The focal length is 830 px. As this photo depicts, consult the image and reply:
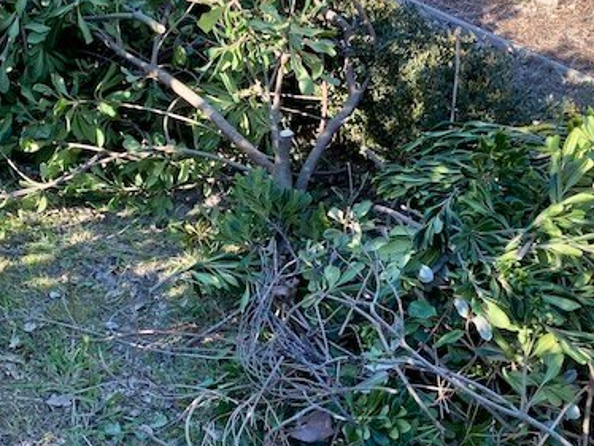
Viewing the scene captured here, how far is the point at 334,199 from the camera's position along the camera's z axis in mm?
4254

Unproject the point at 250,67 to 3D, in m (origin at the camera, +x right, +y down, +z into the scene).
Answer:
(-0.22, -0.74, 3.92)

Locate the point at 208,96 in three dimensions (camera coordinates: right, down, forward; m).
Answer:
(-0.43, -0.62, 4.08)

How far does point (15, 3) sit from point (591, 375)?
3363 millimetres

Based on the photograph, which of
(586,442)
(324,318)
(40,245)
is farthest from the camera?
(40,245)

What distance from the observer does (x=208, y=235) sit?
3.89 meters

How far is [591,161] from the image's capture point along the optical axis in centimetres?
310

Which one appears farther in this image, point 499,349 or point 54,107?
point 54,107

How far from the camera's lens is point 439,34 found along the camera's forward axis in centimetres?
430

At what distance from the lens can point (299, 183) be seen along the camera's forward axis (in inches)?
152

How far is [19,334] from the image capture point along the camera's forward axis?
335 cm

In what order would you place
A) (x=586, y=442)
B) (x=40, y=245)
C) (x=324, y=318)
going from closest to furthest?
(x=586, y=442), (x=324, y=318), (x=40, y=245)

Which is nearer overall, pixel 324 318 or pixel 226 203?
pixel 324 318

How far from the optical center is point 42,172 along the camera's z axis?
3883mm

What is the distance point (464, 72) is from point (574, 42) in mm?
2003

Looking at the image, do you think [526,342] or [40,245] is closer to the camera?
[526,342]

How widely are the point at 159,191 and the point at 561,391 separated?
2241 millimetres

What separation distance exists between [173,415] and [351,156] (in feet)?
6.07

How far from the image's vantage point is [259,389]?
10.1 ft

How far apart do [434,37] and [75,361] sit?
238 cm

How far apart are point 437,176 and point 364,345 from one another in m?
0.76

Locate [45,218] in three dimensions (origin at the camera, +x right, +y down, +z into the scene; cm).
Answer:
(-121, -2, 403)

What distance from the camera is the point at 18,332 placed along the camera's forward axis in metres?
3.36
